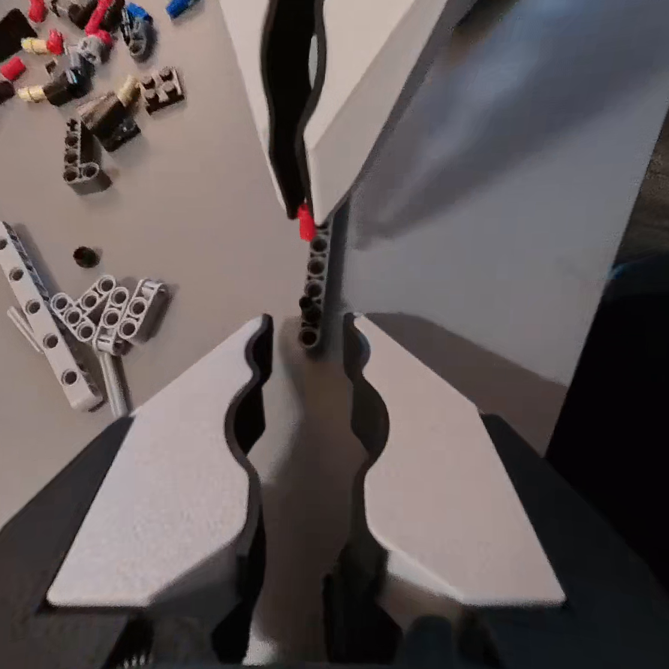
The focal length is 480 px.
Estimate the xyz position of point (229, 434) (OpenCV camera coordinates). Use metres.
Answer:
(-0.020, 0.019, 0.087)

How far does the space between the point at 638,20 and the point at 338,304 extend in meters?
0.145

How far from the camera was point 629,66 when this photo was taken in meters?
0.178

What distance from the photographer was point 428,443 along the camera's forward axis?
8.7 cm

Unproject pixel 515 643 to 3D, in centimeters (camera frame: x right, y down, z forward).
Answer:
(2.1, 3.7, 5.6)

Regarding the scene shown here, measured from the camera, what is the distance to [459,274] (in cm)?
16.1

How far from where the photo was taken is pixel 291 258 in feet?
0.558

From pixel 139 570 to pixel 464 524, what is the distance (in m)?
0.047

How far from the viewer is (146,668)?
4.8cm

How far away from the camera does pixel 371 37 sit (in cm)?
9.6

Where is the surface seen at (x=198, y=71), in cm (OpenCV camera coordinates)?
(-5.7, -10.6, 20.3)

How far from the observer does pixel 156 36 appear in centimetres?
21.3

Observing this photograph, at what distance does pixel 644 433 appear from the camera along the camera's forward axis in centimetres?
26.0

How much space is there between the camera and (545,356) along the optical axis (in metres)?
0.149
